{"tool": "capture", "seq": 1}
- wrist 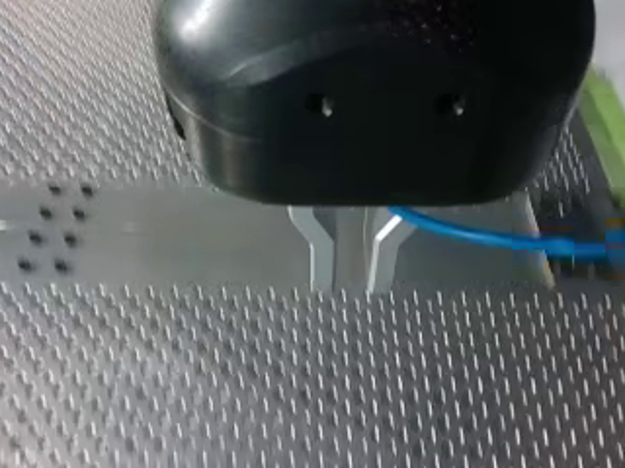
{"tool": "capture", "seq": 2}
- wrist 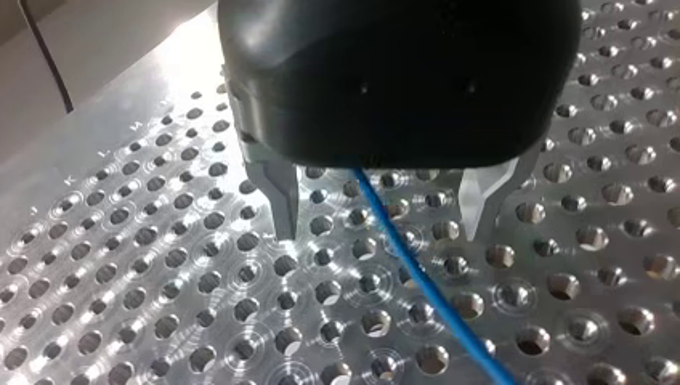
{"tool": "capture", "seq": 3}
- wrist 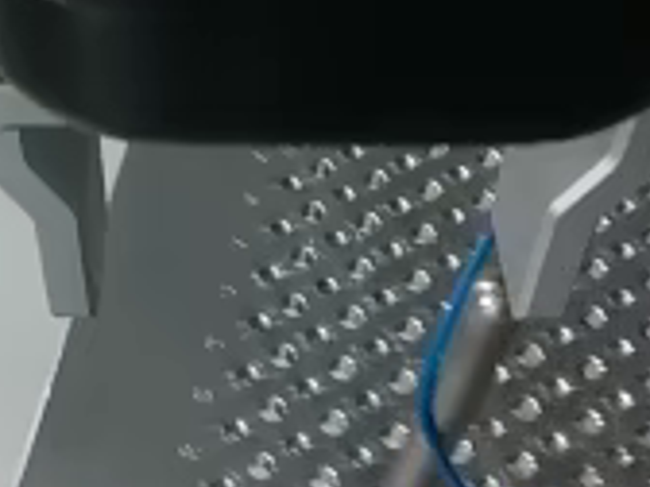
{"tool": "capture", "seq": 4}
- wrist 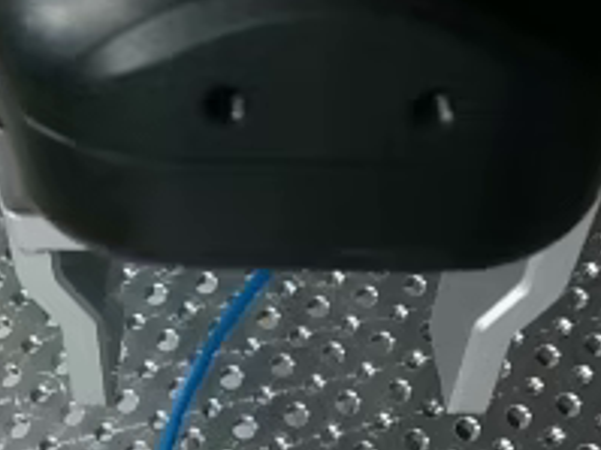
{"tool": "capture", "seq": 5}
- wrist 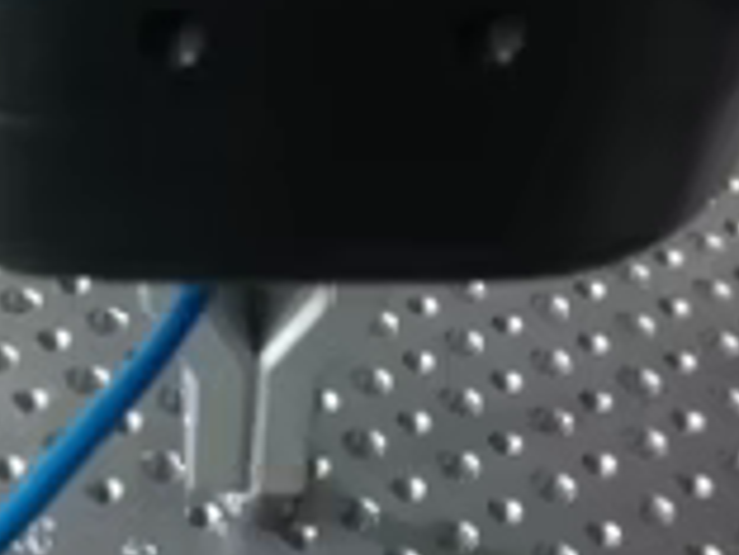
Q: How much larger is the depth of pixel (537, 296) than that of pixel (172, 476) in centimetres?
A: It's 7.4 centimetres farther away.
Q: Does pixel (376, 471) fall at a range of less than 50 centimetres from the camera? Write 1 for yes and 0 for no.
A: 1
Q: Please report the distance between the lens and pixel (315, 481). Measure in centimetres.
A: Pixel (315, 481) sits about 29.2 centimetres away.
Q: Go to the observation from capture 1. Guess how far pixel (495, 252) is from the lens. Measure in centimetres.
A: Approximately 52.6 centimetres.
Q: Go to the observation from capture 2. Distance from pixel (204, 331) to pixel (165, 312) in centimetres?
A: That's roughly 1.8 centimetres.
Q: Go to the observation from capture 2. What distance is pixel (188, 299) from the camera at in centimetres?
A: About 17.3 centimetres.
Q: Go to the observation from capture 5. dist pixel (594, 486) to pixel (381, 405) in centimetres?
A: approx 4.7 centimetres
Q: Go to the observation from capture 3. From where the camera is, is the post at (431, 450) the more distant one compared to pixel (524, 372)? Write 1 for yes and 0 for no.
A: 0
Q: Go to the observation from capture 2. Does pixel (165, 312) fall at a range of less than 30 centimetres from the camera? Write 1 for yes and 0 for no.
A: 1
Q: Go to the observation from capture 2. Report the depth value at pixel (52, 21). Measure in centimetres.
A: Pixel (52, 21) sits about 177.2 centimetres away.
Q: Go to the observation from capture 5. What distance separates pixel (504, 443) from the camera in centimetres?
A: I'd estimate 31.7 centimetres.
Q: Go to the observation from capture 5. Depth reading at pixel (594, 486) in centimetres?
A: Depth: 31.1 centimetres.
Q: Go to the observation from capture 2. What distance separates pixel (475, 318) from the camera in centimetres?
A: 14.6 centimetres from the camera.
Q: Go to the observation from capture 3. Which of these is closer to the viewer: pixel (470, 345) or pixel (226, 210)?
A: Pretty sure it's pixel (470, 345).
